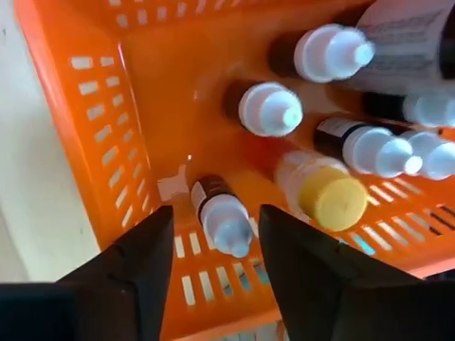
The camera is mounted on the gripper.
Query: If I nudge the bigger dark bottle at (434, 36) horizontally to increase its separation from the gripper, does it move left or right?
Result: right
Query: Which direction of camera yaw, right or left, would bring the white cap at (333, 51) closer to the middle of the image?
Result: right
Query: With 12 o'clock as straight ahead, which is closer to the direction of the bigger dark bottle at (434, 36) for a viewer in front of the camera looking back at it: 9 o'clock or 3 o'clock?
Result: 9 o'clock
